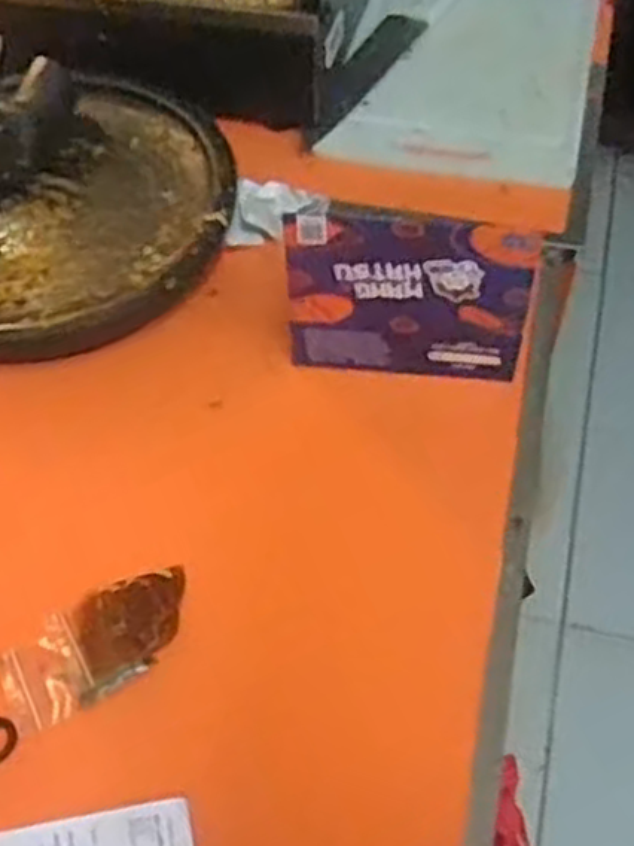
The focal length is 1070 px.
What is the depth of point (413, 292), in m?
0.759
